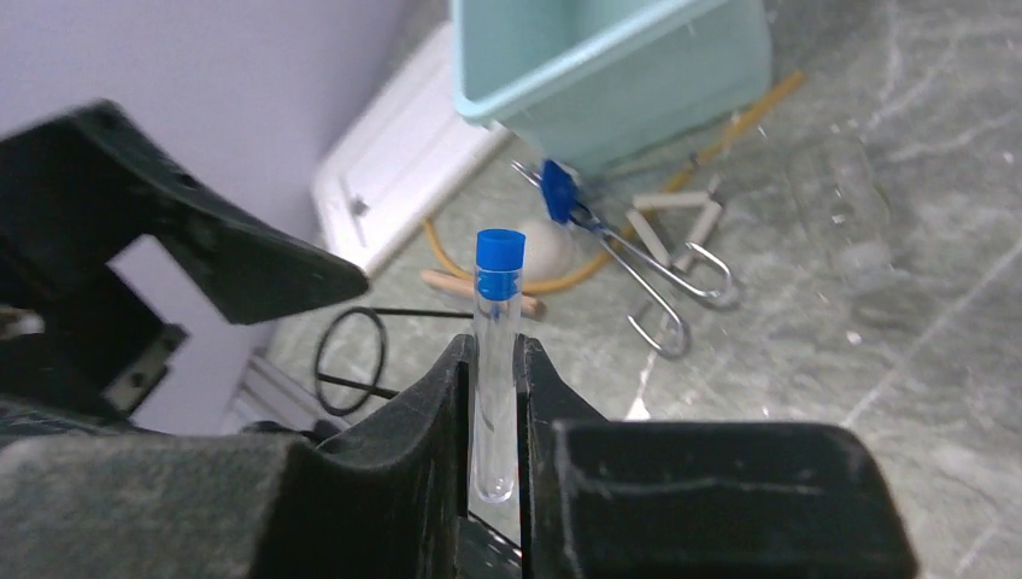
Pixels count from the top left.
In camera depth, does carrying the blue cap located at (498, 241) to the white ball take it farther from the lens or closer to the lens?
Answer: farther
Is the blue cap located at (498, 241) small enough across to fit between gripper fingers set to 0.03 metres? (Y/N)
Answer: Y
